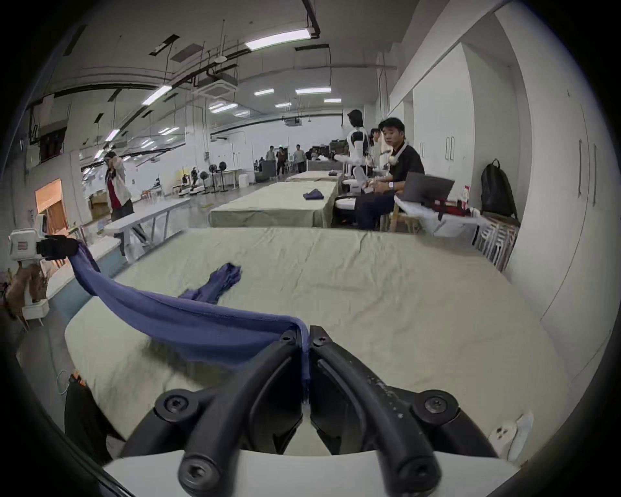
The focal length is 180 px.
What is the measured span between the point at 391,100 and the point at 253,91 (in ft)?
17.967

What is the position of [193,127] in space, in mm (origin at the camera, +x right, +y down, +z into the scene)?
(-4998, -5180, 5619)

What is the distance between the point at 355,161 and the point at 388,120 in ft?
2.646

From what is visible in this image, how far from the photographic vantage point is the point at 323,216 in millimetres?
1530

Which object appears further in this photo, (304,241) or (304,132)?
(304,132)

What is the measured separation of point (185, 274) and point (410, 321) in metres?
0.858

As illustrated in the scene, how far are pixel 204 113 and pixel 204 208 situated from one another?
5744 mm

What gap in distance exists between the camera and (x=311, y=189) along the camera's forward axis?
7.944 feet

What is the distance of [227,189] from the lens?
6.276 m

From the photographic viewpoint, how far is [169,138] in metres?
5.712

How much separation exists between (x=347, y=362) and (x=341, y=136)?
24.931ft

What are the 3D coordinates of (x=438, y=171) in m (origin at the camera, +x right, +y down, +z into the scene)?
(1.475, -0.896, 1.671)

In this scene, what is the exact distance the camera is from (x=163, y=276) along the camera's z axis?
0.644 metres

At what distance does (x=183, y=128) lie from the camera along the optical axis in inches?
220.47

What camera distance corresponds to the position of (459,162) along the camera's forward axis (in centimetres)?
123.5

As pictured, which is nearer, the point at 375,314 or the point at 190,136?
the point at 375,314

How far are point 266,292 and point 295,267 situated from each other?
0.168 metres

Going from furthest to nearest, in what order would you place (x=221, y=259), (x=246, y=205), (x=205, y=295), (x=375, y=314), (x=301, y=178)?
(x=301, y=178) > (x=246, y=205) > (x=221, y=259) > (x=205, y=295) > (x=375, y=314)

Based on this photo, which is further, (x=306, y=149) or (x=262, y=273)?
(x=306, y=149)

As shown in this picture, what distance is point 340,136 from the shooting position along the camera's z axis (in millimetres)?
6168

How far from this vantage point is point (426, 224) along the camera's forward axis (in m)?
1.206

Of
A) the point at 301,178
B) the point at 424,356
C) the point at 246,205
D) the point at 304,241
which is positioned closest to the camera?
the point at 424,356

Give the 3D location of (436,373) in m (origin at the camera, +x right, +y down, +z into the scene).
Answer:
(0.289, 0.286, 0.290)
